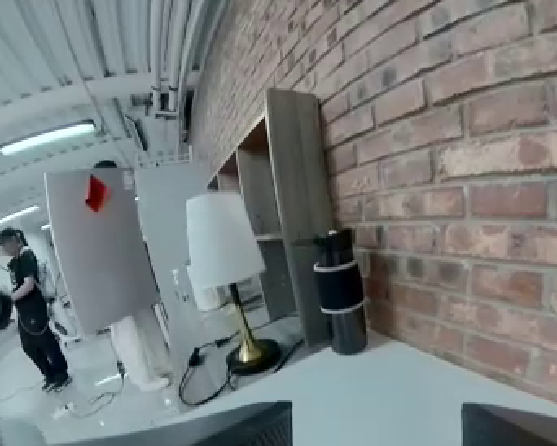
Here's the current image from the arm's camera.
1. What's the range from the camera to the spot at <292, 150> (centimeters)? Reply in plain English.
The spot at <292, 150> is at a depth of 57.9 centimetres.
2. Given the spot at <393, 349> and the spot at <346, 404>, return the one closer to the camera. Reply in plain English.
Between the spot at <393, 349> and the spot at <346, 404>, the lens is nearest to the spot at <346, 404>.
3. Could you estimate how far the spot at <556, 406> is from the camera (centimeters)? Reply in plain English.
Seen from the camera, the spot at <556, 406> lies at a depth of 12.5 centimetres.
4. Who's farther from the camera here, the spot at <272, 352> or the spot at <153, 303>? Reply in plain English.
Between the spot at <272, 352> and the spot at <153, 303>, the greater distance from the camera belongs to the spot at <153, 303>.
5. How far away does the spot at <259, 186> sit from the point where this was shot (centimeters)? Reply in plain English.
From the viewpoint of this photo, the spot at <259, 186> is 81.7 centimetres away.
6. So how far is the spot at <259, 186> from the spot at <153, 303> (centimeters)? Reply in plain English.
Measured in 3D, the distance from the spot at <259, 186> to the spot at <153, 303> is 125.7 centimetres.
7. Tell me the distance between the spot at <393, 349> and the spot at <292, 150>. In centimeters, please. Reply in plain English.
The straight-line distance between the spot at <393, 349> and the spot at <292, 150> is 48.8 centimetres.
